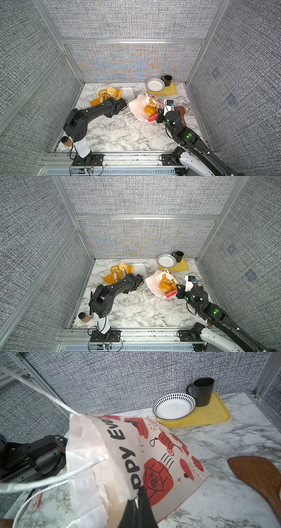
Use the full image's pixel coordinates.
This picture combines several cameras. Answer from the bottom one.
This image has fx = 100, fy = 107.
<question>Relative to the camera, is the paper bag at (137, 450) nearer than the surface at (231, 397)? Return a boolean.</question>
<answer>true</answer>
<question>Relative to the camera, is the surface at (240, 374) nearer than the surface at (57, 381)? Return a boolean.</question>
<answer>true</answer>
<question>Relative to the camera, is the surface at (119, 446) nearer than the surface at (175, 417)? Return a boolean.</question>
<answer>true</answer>
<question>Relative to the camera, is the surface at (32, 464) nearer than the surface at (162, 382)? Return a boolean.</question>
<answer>true</answer>
